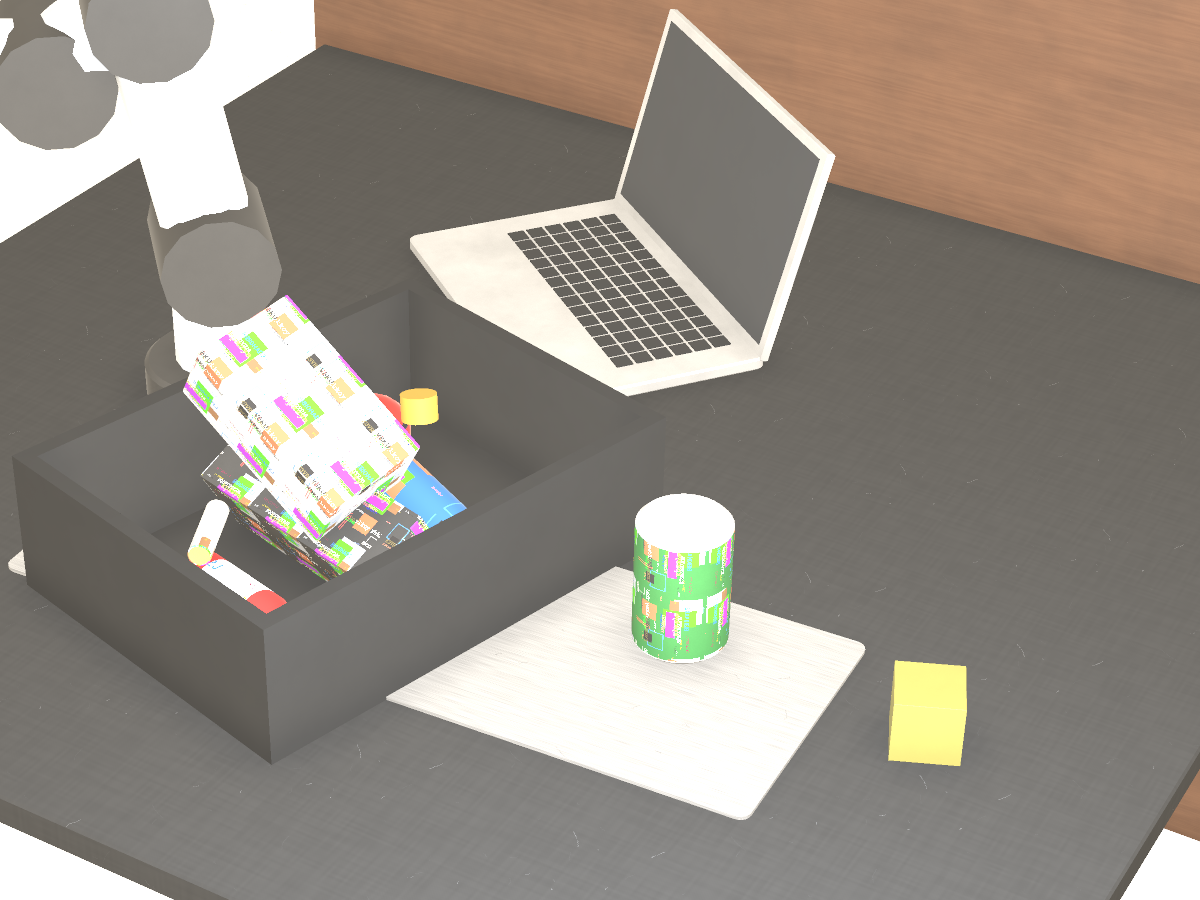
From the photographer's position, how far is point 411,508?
2076 mm

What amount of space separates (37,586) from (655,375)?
58.0 centimetres

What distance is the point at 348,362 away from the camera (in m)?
2.217

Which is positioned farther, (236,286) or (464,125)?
(464,125)

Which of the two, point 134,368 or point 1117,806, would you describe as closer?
point 1117,806

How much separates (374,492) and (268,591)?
109mm

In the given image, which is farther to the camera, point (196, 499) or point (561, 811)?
point (196, 499)

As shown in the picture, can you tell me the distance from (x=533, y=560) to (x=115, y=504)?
0.338 metres

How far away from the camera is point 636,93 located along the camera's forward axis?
2.742 m

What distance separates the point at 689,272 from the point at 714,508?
21.10 inches

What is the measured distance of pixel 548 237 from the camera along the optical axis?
2.537 meters

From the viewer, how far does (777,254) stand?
7.675 ft

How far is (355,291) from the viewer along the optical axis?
2.469 metres

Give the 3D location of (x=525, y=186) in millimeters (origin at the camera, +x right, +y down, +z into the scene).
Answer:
(-74, -262, 2652)

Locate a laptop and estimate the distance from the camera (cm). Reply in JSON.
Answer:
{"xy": [662, 238], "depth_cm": 252.2}

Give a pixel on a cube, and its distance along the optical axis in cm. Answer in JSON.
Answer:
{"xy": [927, 713], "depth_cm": 189.1}

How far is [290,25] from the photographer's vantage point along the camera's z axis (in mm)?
4529

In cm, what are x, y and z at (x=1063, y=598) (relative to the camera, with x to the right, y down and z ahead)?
(36.3, 11.6, 208.8)

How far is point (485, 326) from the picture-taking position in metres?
2.185
